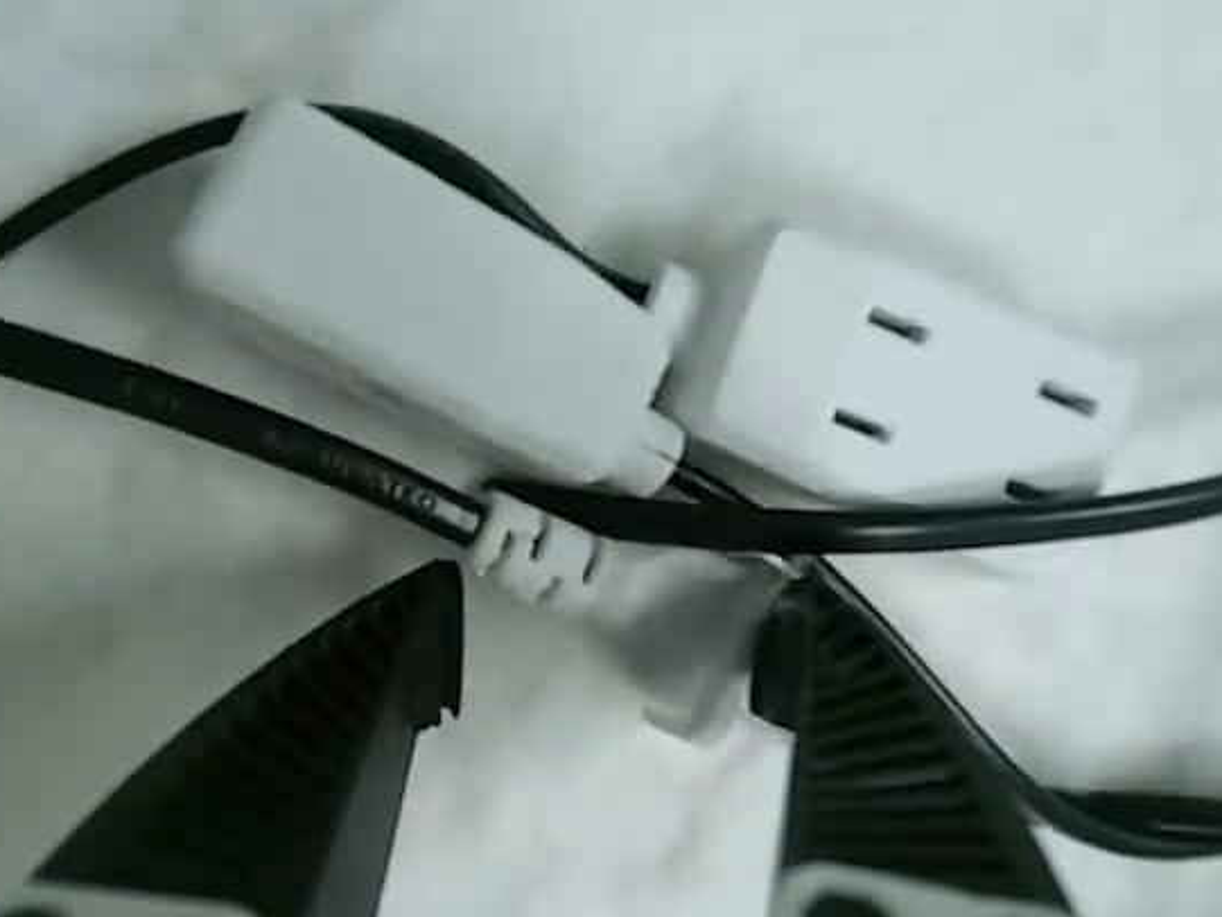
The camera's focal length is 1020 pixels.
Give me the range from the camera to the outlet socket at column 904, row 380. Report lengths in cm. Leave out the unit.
11.5
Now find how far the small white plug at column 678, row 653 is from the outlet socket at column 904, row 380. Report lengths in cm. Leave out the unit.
4.5
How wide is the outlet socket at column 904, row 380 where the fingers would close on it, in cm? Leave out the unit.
2.6
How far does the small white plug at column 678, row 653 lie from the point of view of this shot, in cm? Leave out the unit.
13.5
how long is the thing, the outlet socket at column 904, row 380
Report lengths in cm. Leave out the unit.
4.9
